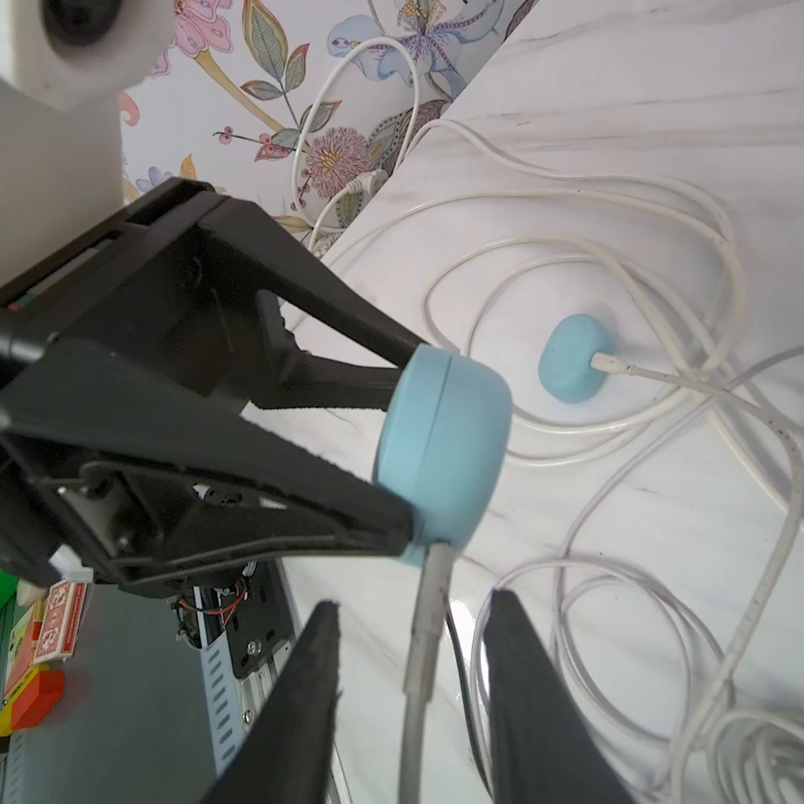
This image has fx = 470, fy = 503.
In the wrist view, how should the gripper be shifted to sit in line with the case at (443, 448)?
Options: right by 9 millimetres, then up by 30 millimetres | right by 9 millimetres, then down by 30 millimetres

right by 9 millimetres, then up by 30 millimetres

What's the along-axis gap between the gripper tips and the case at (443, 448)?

17 millimetres.

